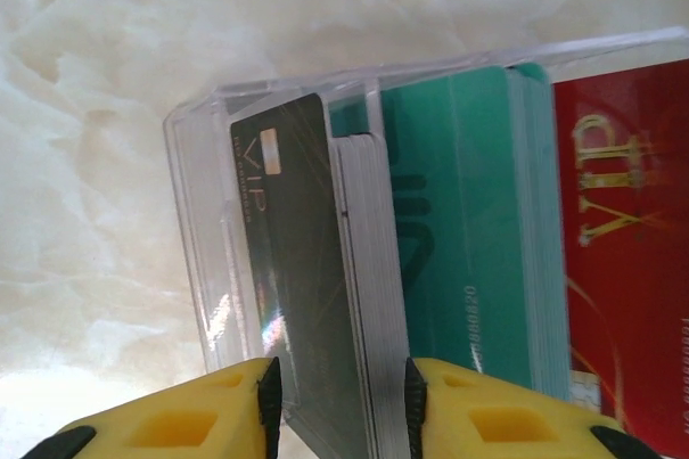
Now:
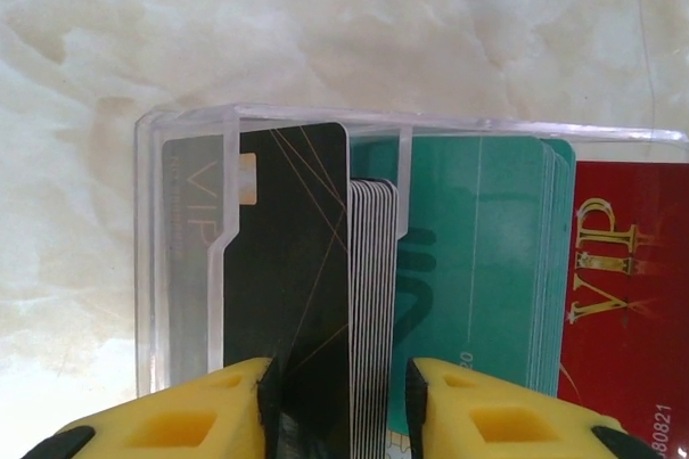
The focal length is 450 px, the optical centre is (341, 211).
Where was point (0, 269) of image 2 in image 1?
[8, 256]
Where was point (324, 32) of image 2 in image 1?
[291, 42]
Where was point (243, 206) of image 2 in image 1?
moved
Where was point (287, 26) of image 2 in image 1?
[255, 39]
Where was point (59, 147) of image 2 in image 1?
[54, 154]
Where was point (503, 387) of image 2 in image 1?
on the gripper
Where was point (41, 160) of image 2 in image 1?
[40, 164]
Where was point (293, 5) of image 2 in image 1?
[260, 18]
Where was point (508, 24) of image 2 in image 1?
[493, 22]
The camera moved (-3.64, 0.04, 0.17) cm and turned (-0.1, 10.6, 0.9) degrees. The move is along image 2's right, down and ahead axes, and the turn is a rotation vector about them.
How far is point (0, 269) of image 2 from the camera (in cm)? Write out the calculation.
Match in image 1: (8, 256)
Lens distortion: small
Without the rotation = (8, 256) rotated by (0.1, -10.6, -0.9) degrees = (-142, 270)
Parallax in x = -142 - 0 = -142 px
Pixels from centre = -142 - 341 = -483 px
Depth = (focal length × move right - pixels from centre × move ahead) / parallax = (450 × (-3.64) - (-483) × 0.17) / (-142) = (-1638 - (-82.11)) / (-142) = -1555.89 / (-142) = 11.0 cm
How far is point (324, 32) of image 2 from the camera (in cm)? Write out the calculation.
Match in image 1: (291, 42)
Lens distortion: small
Without the rotation = (291, 42) rotated by (0.1, -10.6, -0.9) degrees = (201, 36)
Parallax in x = 201 - 324 = -123 px
Pixels from centre = 201 - 341 = -140 px
Depth = (focal length × move right - pixels from centre × move ahead) / parallax = (450 × (-3.64) - (-140) × 0.17) / (-123) = (-1638 - (-23.8)) / (-123) = -1614.2 / (-123) = 13.1 cm
